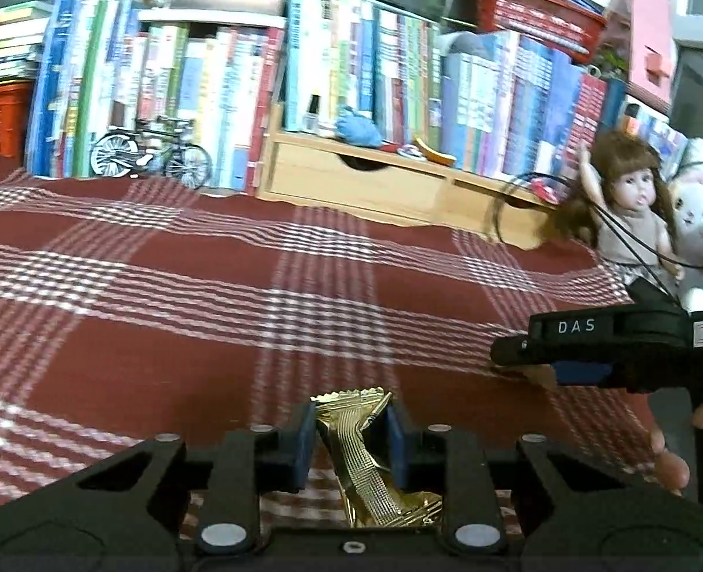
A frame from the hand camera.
Which is the closer of the two, the red plaid tablecloth at (x=153, y=299) or the toy bicycle at (x=151, y=154)?
The red plaid tablecloth is in front.

I want the one farther from the camera, the doll at (x=626, y=200) or the crumpled gold foil wrapper at (x=365, y=461).
Farther: the doll

Can you tell how far the surface at (x=147, y=385) is from the camera?
203 mm, roughly.

For the surface at (x=620, y=105) and the surface at (x=78, y=457), which is farther from the camera?
The surface at (x=620, y=105), it's more distant.

the camera and the surface at (x=623, y=198) less than 300 mm apart?
no

At what distance from the camera does the surface at (x=698, y=279) appear?
429 mm, roughly.

Can you tell how far the surface at (x=102, y=362) is from the camera?
Somewhere near 207 mm.

Kindly provide the distance between the doll at (x=626, y=200) and the red plaid tablecloth at (x=153, y=299).
Approximately 568 mm.

